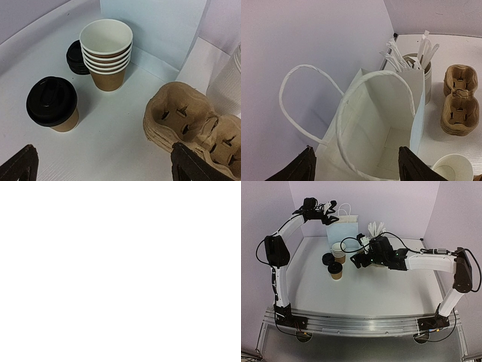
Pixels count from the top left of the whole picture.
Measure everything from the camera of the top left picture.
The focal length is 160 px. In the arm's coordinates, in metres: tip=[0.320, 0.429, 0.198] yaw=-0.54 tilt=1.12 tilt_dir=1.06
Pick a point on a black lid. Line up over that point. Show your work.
Black lid: pixel (52, 101)
Where the gripper would land: (112, 171)
Offset right in the picture ≈ -0.087 m
Offset up in the picture ≈ 0.096 m
Picture right, in the arm's axes = (cos(yaw), sin(yaw)) = (cos(-0.54), sin(-0.54)) = (0.858, -0.514)
Picture up, in the arm's axes = (-sin(yaw), cos(yaw)) = (0.514, 0.858)
Move = offset right × picture right + offset up × picture up = -0.087 × (0.858, -0.514) + 0.096 × (0.514, 0.858) = (-0.025, 0.127) m
New position = tip + move = (0.320, 0.429) + (-0.025, 0.127) = (0.295, 0.556) m
Distance to move = √((-0.025)² + 0.127²) = 0.129 m
Lined up already (within 0.02 m)? 0.129 ≥ 0.02, so no
